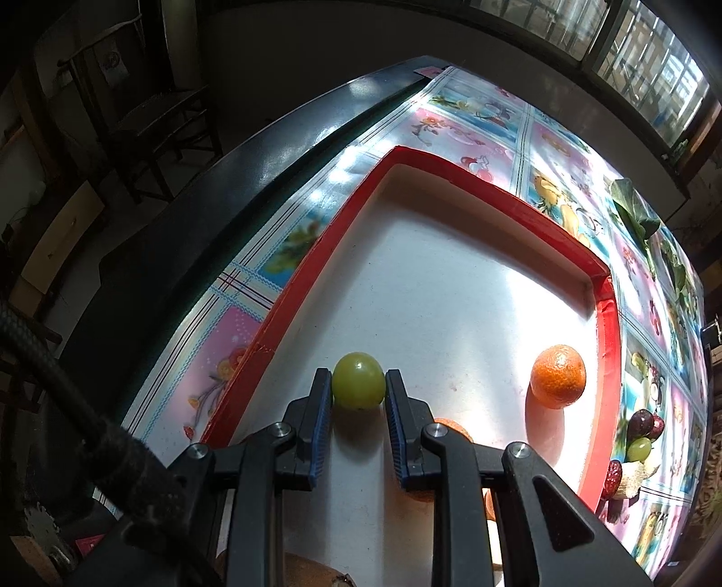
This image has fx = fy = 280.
<question>Depth to the green grape, please. Measure in mm. Tell me briefly.</question>
<answer>From the lens, the green grape is about 110 millimetres away.</answer>
<question>Am I right that the green grape is wider than 11 millimetres?</question>
<answer>yes</answer>
